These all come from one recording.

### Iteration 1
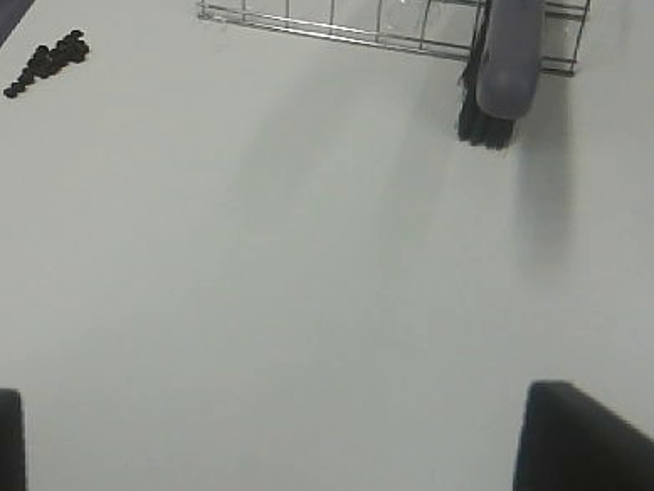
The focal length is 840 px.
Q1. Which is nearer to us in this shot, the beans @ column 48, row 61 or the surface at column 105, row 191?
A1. the surface at column 105, row 191

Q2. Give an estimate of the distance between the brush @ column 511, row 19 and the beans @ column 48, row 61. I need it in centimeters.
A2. 35.2 cm

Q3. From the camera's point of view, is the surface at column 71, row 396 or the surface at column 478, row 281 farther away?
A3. the surface at column 478, row 281

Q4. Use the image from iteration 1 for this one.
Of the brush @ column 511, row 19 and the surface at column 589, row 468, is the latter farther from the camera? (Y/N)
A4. N


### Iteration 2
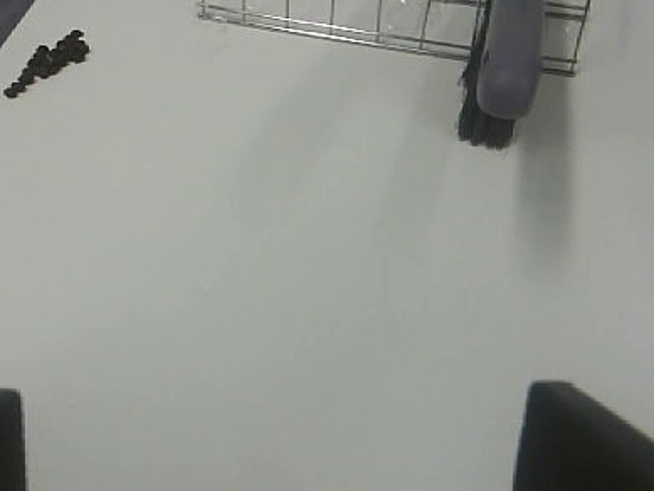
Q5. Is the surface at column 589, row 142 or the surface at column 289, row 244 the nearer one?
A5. the surface at column 289, row 244

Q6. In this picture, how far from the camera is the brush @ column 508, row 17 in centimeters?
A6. 43.9 cm

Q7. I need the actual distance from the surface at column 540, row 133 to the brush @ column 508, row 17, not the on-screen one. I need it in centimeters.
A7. 15.4 cm

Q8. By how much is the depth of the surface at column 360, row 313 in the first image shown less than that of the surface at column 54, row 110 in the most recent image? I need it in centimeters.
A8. 11.4 cm


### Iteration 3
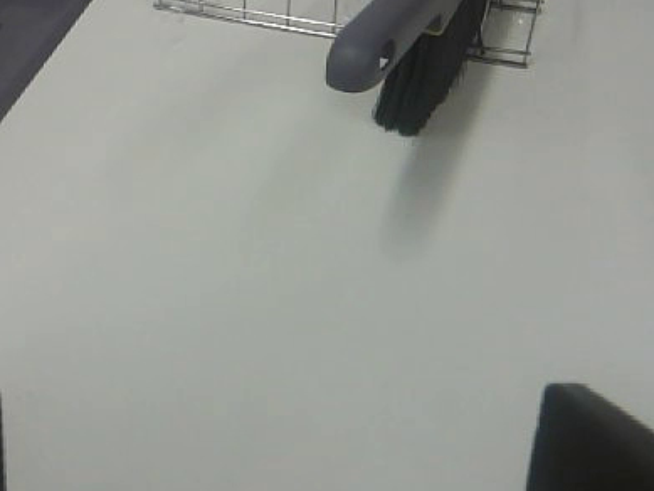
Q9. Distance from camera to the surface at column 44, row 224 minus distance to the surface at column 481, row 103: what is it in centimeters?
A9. -10.6 cm

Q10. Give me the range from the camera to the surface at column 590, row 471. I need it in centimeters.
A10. 10.5 cm

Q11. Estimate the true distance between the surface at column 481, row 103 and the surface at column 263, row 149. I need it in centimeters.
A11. 16.1 cm

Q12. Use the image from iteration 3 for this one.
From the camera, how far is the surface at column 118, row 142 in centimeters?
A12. 54.7 cm

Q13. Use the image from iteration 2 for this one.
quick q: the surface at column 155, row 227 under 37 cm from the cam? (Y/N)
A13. N

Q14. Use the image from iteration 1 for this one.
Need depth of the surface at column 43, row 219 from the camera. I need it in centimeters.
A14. 50.3 cm

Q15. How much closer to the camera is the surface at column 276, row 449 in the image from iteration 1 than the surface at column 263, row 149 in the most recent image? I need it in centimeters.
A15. 14.7 cm

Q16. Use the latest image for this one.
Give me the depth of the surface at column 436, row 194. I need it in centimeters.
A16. 53.1 cm

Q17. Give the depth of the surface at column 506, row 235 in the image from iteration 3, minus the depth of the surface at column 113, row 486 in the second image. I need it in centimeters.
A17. 12.1 cm

